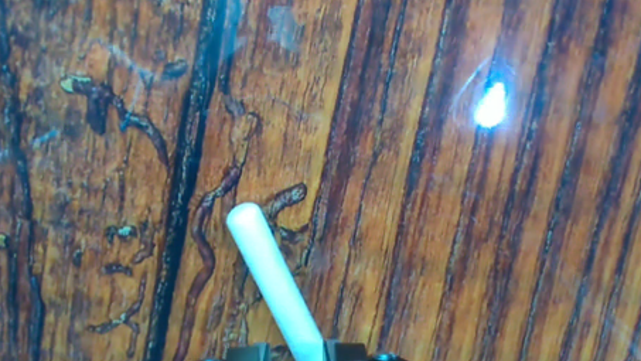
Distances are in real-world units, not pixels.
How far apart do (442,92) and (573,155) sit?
6.5 cm

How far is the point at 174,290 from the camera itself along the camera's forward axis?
276mm

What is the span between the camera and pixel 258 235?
263mm

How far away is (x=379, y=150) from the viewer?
0.268 m

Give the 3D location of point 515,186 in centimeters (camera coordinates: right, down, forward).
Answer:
(8.4, 0.2, 27.8)

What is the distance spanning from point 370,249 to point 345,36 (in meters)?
0.092

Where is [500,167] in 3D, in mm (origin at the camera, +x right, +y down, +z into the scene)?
(77, -5, 275)

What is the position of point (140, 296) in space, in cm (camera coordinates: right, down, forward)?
(-7.8, 5.0, 27.5)

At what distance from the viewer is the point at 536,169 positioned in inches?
10.89

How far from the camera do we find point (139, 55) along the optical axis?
248mm

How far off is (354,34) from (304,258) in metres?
0.097

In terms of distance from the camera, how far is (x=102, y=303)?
10.82 inches

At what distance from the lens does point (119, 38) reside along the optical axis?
0.246 meters

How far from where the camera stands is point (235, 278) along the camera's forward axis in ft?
0.910

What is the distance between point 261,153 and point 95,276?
8.9 centimetres

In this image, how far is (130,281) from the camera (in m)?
0.273

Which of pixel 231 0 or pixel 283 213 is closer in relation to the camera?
pixel 231 0

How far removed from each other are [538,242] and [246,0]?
0.535ft

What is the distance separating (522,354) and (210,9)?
20.8cm

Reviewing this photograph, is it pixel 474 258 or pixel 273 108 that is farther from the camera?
pixel 474 258

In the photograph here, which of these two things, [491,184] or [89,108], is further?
[491,184]
